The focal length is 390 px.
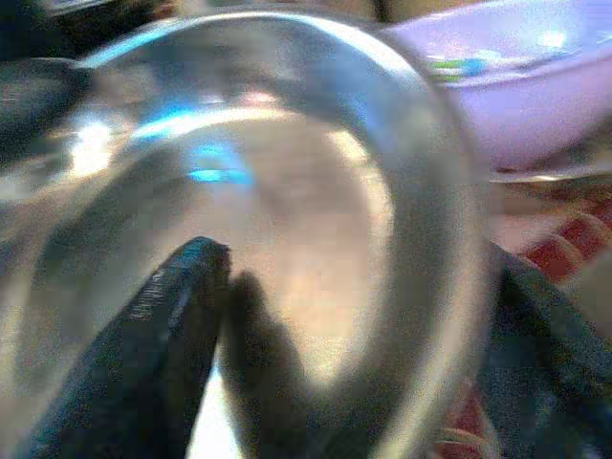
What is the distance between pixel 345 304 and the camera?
0.311ft

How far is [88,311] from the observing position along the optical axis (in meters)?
0.130

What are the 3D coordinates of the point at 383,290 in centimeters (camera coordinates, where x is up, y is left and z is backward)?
(-1.5, -1.8, -8.9)

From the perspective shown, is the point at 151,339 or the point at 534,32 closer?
the point at 151,339

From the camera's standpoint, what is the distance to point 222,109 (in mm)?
142

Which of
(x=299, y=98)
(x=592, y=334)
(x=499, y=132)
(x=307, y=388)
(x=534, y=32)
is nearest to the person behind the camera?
(x=592, y=334)

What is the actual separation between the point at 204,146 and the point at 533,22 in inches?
8.20

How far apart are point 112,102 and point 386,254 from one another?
11.9 cm

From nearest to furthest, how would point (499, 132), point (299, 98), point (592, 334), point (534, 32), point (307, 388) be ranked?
point (592, 334) < point (307, 388) < point (299, 98) < point (499, 132) < point (534, 32)

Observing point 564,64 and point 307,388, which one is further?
point 564,64

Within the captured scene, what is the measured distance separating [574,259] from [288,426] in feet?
0.452

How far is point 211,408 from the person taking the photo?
0.094 m

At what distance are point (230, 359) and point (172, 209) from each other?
66 mm

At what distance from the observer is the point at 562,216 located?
0.549 feet

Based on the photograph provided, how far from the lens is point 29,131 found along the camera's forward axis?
0.122 metres

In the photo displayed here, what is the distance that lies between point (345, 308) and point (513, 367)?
3.8 cm

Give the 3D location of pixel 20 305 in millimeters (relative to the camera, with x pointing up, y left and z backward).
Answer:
(-28, 97, -130)

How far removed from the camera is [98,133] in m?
0.145

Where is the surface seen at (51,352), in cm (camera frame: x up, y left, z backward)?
(-4.1, 8.2, -12.3)

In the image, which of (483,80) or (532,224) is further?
(532,224)

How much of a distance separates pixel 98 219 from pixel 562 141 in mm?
192

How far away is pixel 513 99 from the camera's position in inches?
5.70

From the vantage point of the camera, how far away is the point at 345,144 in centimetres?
11.5
